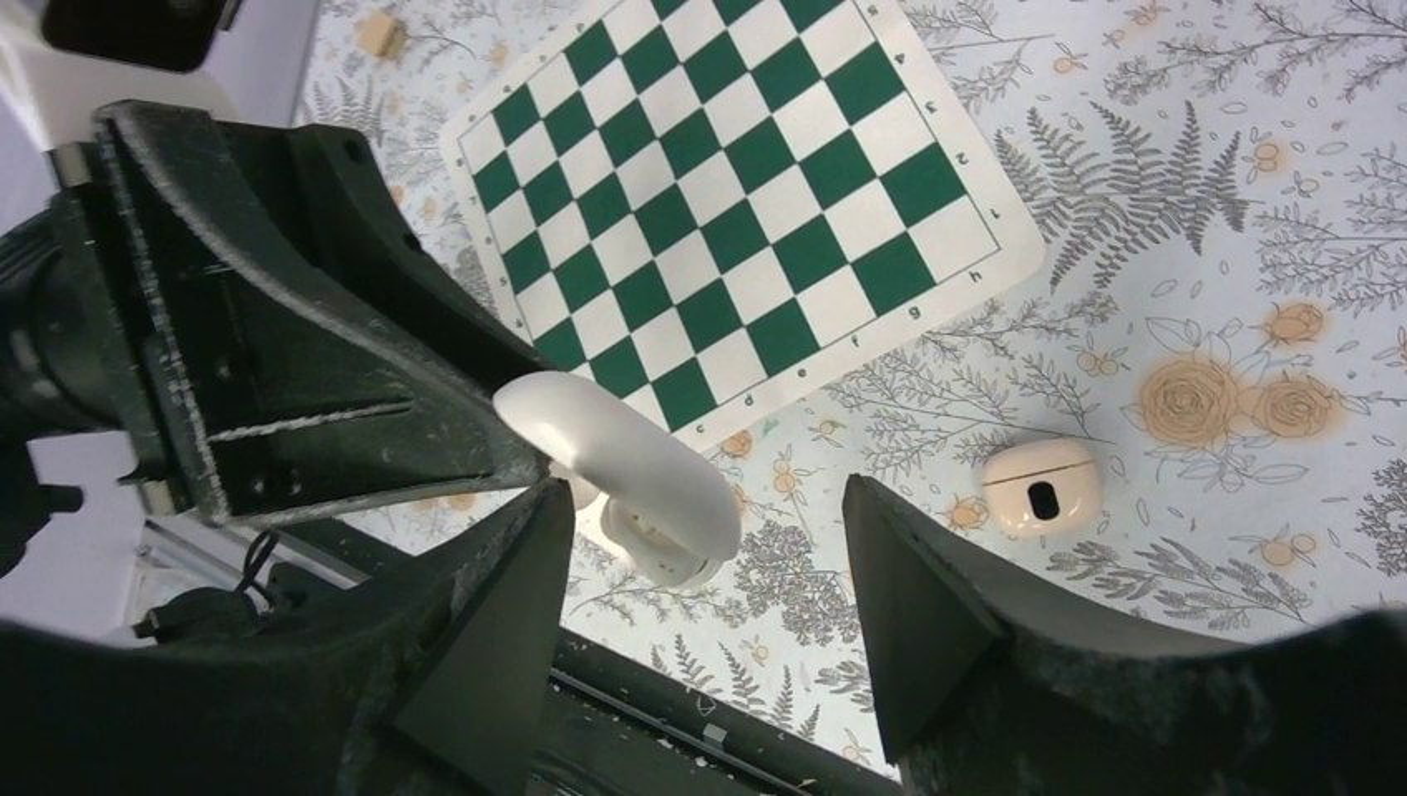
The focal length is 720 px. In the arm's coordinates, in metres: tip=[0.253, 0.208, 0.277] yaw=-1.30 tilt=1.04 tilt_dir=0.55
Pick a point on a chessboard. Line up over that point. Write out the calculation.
Chessboard: at (745, 211)
Spot straight below the gripper: (741, 492)
Gap right in the image ≈ -0.103 m
Gap up in the image ≈ 0.172 m
Image right, in the arm's axes = (cos(yaw), sin(yaw)) = (cos(-1.30), sin(-1.30)) = (0.267, -0.964)
Image up, in the arm's axes = (-sin(yaw), cos(yaw)) = (0.964, 0.267)
Move = gap right · image right + gap up · image up = -0.103 · (0.267, -0.964) + 0.172 · (0.964, 0.267) = (0.138, 0.145) m
Target = tip + move = (0.253, 0.208) + (0.138, 0.145) = (0.391, 0.353) m
Length of the move = √(0.138² + 0.145²) = 0.200 m
Lined up before moving (within 0.02 m)? 0.200 ≥ 0.02, so no
